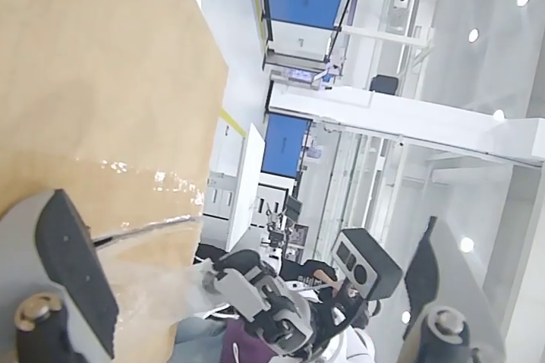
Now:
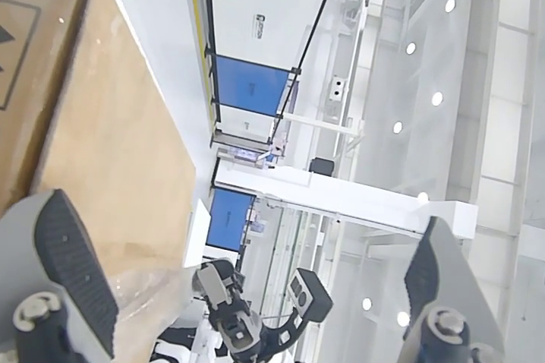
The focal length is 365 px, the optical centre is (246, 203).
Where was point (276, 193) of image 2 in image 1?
[334, 116]
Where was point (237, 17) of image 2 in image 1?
out of view
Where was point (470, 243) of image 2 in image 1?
out of view
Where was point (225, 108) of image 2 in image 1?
[277, 25]
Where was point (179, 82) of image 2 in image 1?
out of view
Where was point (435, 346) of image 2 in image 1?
on the gripper
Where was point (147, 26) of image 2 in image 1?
out of view
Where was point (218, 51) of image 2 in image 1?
out of view
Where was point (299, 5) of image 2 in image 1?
out of view
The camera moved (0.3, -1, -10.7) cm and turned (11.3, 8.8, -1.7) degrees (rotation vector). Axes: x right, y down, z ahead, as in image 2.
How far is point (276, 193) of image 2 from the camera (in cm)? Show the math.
Match in image 1: (334, 116)
Lens distortion: small
With the camera's turn undone = (334, 116) rotated by (-11.3, -8.8, 1.7) degrees = (276, 193)
Disparity in x = 276 - 276 = 0 px, too small to triangulate
Estimated depth ≈ 834.1 cm
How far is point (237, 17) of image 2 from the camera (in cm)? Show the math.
Match in image 1: out of view, so can't triangulate
Estimated depth ≈ 350.3 cm
